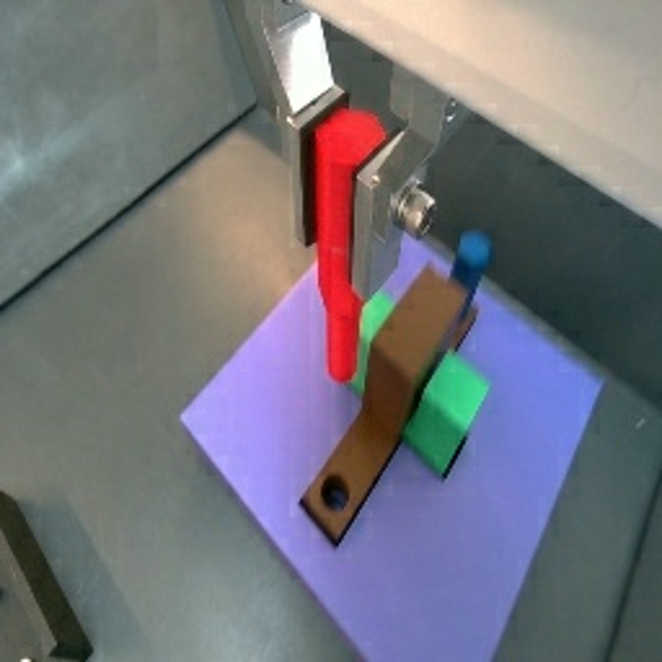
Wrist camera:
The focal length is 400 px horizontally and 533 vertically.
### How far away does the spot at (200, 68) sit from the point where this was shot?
0.499 meters

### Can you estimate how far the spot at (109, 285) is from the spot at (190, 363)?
0.117 meters

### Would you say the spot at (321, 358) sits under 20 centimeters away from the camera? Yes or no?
no

